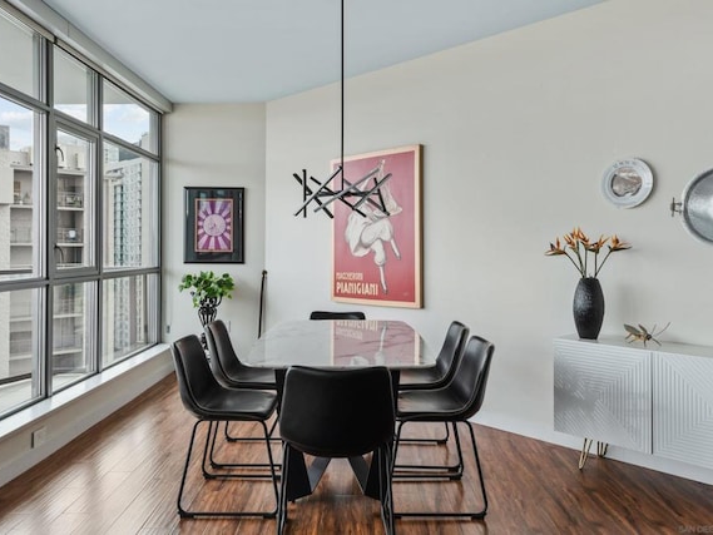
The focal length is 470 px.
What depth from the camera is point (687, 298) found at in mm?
2933

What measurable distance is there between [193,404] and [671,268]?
295cm

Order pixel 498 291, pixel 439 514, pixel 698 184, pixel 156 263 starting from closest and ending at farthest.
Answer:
pixel 439 514, pixel 698 184, pixel 498 291, pixel 156 263

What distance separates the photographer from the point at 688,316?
9.61 feet

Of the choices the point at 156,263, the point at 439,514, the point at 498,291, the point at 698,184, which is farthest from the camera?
the point at 156,263

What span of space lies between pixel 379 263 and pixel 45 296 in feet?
8.94

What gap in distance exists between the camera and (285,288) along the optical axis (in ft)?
17.1

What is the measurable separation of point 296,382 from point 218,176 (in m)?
3.97

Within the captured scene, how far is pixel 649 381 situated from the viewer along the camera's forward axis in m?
2.73

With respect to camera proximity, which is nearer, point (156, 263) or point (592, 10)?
point (592, 10)

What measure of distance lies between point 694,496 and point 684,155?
2.00 metres

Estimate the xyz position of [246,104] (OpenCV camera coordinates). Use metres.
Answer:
(-1.28, -1.89, 5.36)

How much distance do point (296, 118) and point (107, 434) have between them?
3559 millimetres

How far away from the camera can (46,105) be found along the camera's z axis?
3254 mm

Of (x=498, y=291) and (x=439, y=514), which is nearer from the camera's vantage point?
(x=439, y=514)

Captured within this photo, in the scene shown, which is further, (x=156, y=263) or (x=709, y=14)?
(x=156, y=263)

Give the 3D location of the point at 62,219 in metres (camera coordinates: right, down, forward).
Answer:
(-2.28, -0.37, 3.54)

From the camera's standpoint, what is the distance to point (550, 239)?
11.4 feet

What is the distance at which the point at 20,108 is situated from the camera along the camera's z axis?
305cm

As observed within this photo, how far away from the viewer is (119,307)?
4.56 meters

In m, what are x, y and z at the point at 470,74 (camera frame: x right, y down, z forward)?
(0.94, -1.59, 3.87)

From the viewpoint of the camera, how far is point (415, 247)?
4.18m

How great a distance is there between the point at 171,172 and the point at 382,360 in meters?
4.12
